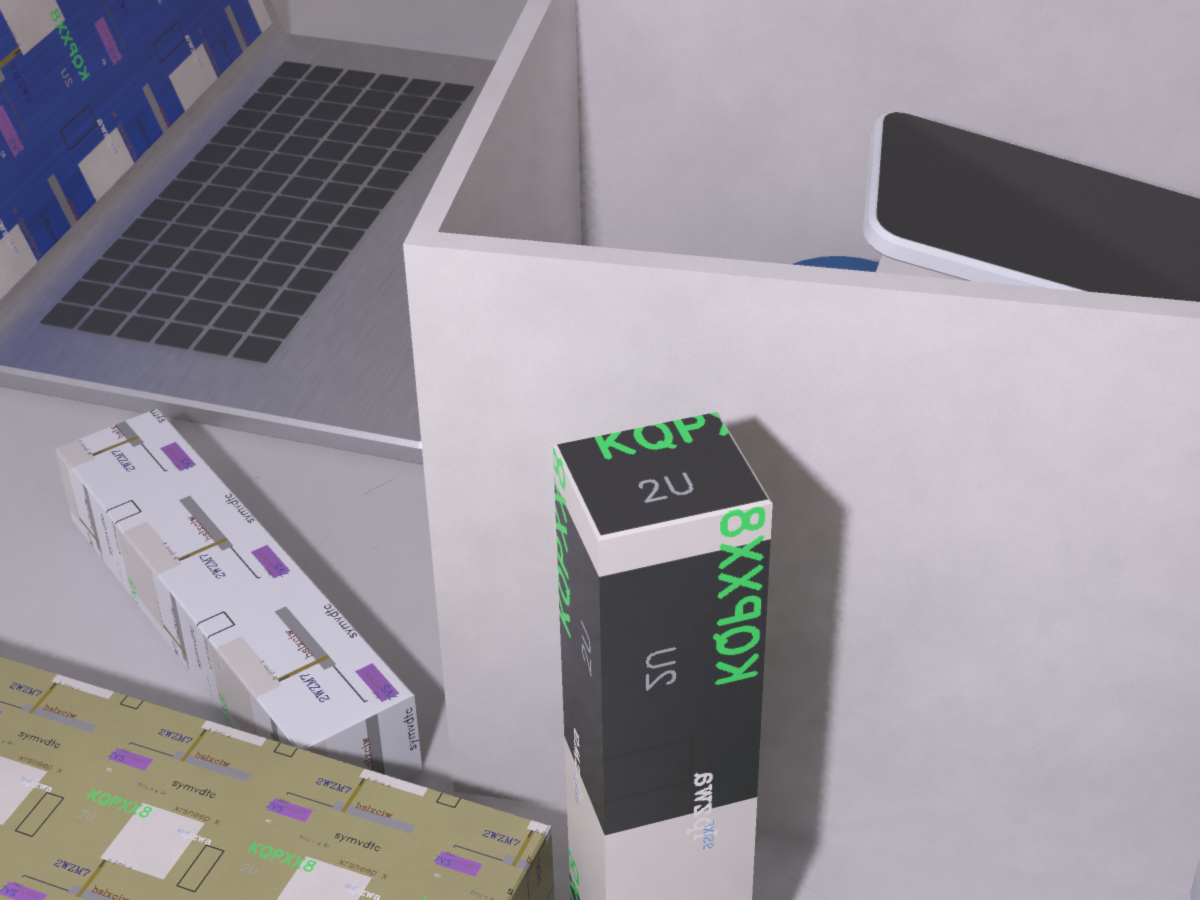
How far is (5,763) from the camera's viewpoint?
1.968 ft

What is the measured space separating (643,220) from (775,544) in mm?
206

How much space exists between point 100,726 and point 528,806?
0.474ft

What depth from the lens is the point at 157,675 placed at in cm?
70.5

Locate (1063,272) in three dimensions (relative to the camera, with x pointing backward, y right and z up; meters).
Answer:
(-0.587, 0.141, 0.054)

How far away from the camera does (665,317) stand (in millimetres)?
521

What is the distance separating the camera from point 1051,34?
25.74 inches

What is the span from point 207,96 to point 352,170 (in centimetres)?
11.1

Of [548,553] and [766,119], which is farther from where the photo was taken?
[766,119]

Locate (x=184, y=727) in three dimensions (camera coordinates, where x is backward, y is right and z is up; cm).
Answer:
(-61.1, -13.2, -8.8)

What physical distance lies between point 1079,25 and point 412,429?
12.31 inches

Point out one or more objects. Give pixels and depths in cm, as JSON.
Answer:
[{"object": "box", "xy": [235, 600], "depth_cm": 68.0}]

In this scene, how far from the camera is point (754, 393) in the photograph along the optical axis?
531 mm

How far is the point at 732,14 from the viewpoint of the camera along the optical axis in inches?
26.46

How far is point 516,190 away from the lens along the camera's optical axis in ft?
2.032

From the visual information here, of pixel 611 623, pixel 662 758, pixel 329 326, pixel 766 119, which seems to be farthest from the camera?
pixel 329 326

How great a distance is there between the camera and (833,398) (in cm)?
52.7

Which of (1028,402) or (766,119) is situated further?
(766,119)
